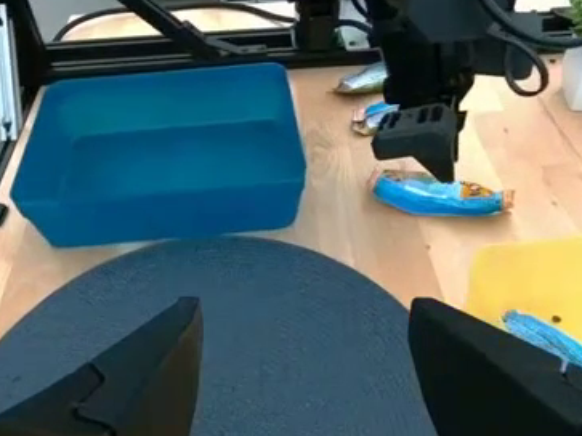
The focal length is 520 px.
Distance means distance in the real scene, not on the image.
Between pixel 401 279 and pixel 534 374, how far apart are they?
15.03 inches

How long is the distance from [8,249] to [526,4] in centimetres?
74.1

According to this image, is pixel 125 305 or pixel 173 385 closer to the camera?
pixel 173 385

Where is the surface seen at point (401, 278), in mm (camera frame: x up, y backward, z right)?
(-52, -448, 94)

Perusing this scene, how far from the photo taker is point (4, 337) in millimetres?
397

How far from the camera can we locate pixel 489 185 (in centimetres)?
52.6

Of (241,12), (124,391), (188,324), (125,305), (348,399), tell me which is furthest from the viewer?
(241,12)

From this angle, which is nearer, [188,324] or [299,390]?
[188,324]

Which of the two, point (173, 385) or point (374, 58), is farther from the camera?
point (374, 58)

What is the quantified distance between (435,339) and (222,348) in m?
0.32

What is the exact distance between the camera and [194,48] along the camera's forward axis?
24.74 inches

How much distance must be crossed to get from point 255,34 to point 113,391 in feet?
2.24

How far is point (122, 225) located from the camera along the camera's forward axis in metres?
0.45

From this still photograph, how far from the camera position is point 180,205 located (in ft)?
1.44

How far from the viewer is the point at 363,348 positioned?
0.40 m

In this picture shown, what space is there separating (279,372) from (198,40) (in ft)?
1.38

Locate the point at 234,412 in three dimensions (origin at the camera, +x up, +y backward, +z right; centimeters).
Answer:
(-13.9, -36.4, -4.0)

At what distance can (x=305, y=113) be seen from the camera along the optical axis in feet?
1.99

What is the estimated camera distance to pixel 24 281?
440 millimetres

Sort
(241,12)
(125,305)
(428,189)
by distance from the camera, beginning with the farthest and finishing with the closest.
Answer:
1. (241,12)
2. (428,189)
3. (125,305)

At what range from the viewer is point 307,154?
55.8 cm

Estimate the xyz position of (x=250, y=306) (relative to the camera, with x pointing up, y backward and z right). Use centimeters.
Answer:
(-7.4, -42.5, -3.4)

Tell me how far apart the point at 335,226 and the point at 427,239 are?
0.272ft
